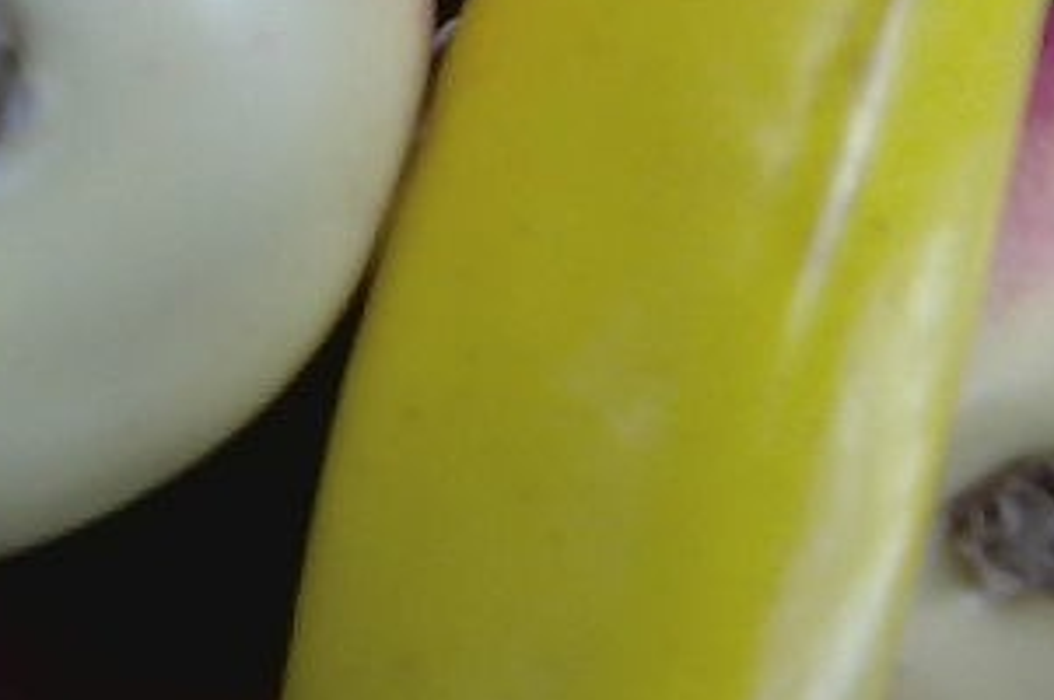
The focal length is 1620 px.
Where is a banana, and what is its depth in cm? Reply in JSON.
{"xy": [660, 358], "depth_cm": 9.5}
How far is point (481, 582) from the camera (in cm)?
9.7
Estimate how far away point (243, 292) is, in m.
0.104
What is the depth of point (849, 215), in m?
0.095
